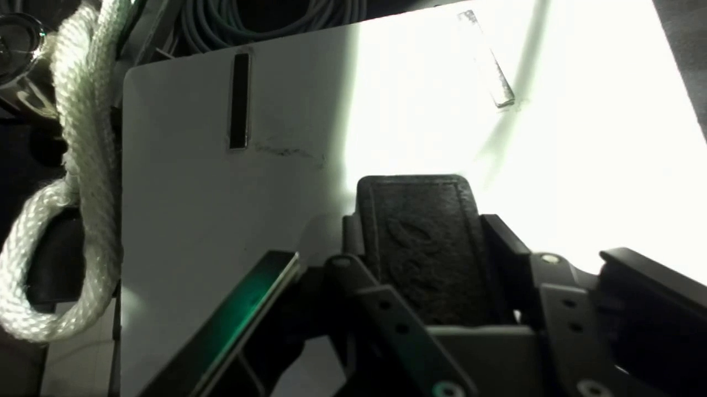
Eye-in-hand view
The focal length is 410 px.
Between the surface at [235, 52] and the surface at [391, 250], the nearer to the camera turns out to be the surface at [391, 250].
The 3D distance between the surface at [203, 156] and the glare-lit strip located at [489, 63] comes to 167mm.
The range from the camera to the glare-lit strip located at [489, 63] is 219mm.
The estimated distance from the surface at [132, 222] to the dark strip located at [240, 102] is 92mm.
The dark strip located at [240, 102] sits 233mm from the camera.
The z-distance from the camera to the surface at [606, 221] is 193mm.
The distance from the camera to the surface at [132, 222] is 229mm.
